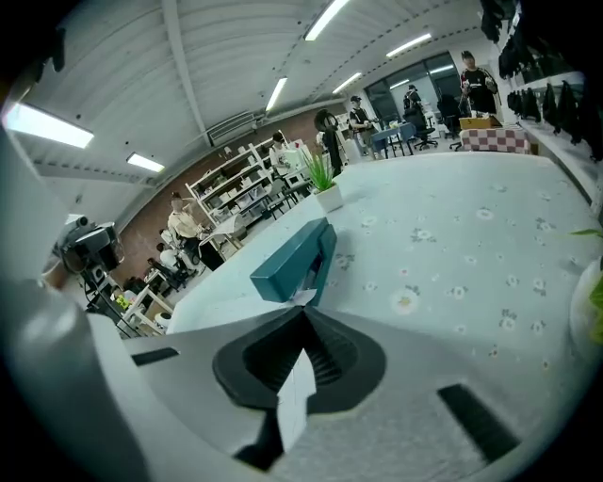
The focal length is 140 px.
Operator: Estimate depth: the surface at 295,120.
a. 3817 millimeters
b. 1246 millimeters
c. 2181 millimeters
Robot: a.
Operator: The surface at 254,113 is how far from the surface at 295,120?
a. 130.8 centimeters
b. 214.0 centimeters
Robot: a.
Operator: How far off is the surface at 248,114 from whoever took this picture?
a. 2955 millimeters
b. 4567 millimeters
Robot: a.
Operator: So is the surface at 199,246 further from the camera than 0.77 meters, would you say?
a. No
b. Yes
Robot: b.
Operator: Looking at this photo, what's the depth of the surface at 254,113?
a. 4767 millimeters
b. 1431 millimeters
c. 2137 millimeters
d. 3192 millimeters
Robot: d.
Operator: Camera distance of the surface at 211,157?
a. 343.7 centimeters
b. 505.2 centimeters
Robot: a.
